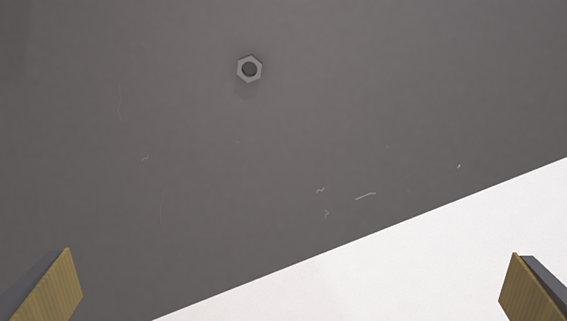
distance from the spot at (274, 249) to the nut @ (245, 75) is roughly 15 cm
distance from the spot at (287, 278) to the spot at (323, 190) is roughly 105 cm
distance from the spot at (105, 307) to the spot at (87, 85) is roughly 21 cm
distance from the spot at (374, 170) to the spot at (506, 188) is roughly 103 cm
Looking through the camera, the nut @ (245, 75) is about 28 cm away.
